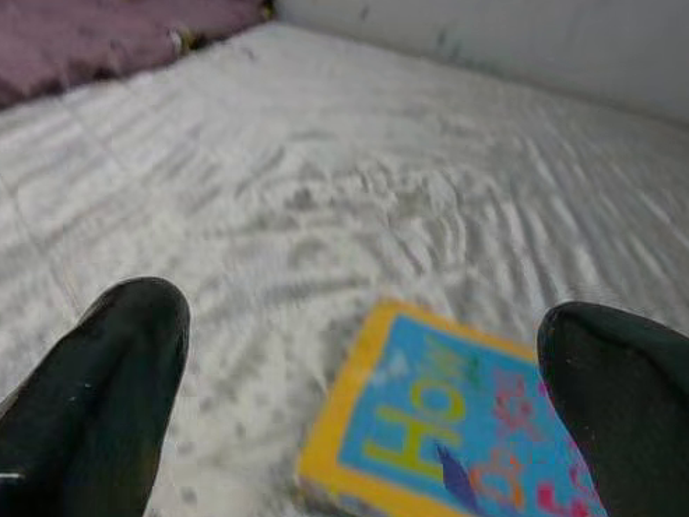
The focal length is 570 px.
(1) Tell me the distance from the camera to the spot at (136,35).
Solution: Along the camera's viewing axis, the spot at (136,35) is 813 mm out.
(2) From this vantage point, how far off is the spot at (671,282)?
Solution: The scene depth at the spot at (671,282) is 543 mm.
(3) Verify: the spot at (397,390) has smaller depth from the camera than the spot at (675,281).
Solution: Yes.
